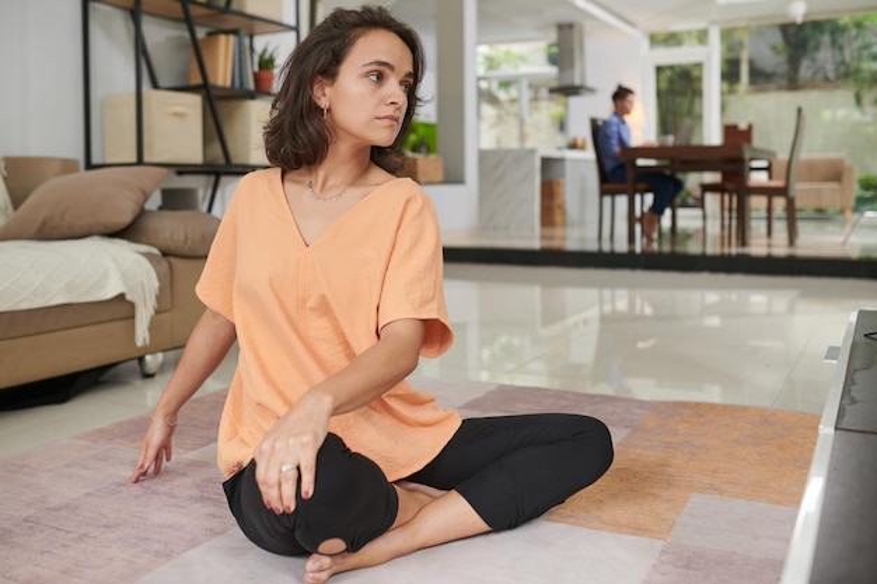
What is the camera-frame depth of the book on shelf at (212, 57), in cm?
480.5
